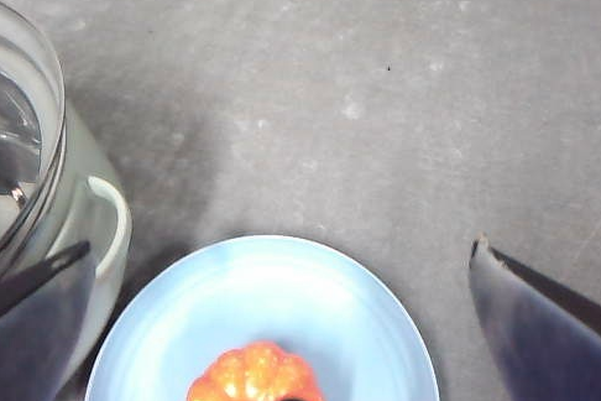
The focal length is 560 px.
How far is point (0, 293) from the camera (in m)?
0.10
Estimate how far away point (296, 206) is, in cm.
40.2
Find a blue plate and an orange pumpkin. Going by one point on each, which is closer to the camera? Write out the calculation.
Blue plate: at (293, 292), depth ~ 36.1 cm
Orange pumpkin: at (252, 378), depth ~ 28.6 cm
Comparison: 28.6 < 36.1
Closer to the camera: orange pumpkin
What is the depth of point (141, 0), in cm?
53.4
